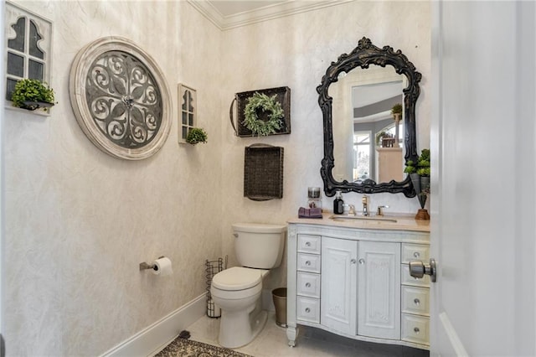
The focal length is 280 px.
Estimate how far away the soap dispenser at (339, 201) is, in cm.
236.3
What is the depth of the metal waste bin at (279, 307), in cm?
235.9
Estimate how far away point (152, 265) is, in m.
1.938
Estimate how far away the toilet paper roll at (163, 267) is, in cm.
194.0
